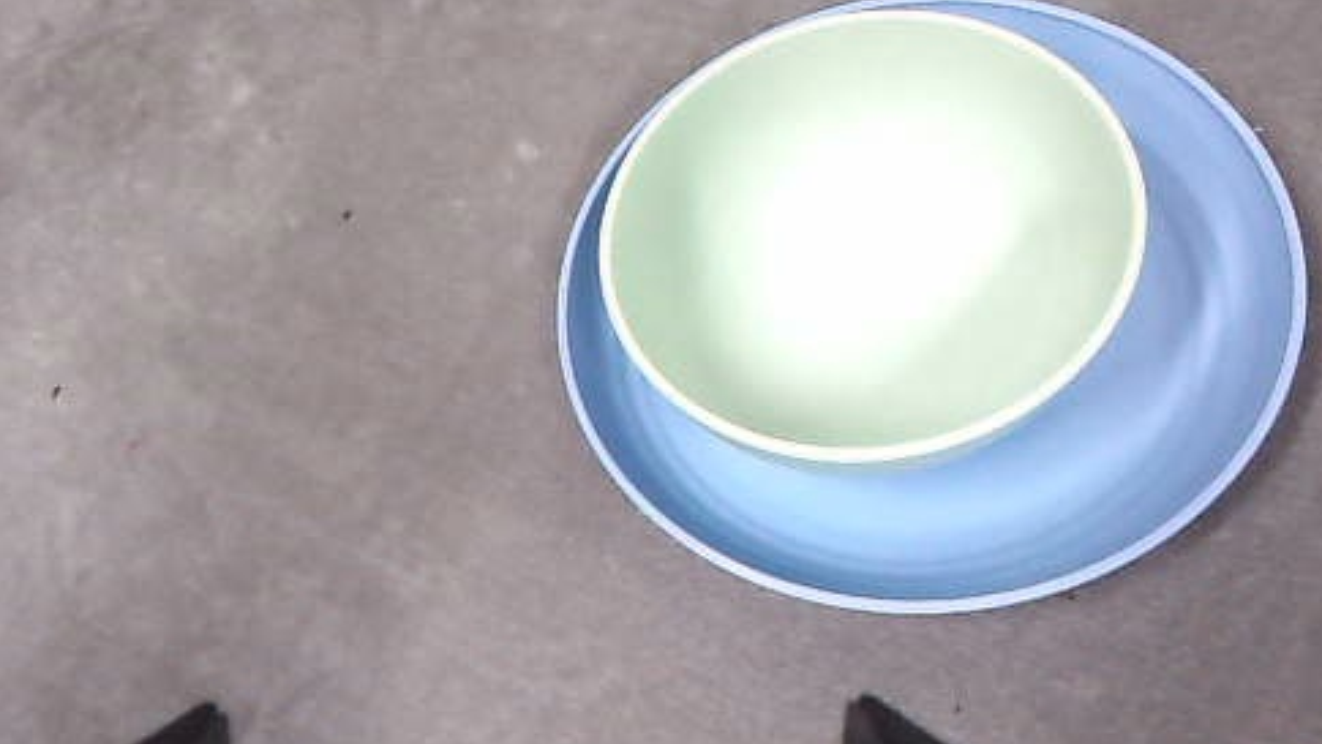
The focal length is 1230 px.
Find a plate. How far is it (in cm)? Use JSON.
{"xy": [1208, 410], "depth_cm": 32.8}
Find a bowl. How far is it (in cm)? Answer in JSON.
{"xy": [868, 235], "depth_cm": 38.6}
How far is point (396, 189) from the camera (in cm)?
43.9
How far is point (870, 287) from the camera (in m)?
0.378
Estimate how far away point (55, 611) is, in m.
0.403
